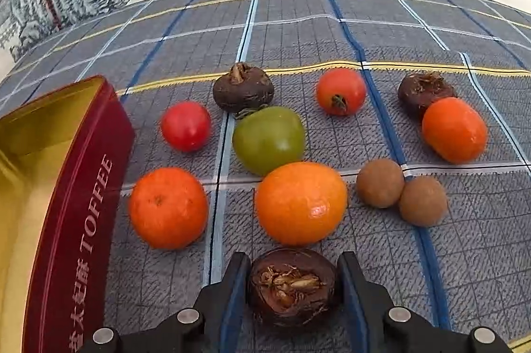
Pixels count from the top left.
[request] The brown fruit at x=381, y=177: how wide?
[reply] 2.3 centimetres
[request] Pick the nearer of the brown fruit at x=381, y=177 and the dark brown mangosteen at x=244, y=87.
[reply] the brown fruit
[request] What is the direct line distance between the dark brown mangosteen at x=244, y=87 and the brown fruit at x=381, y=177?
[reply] 10.3 centimetres
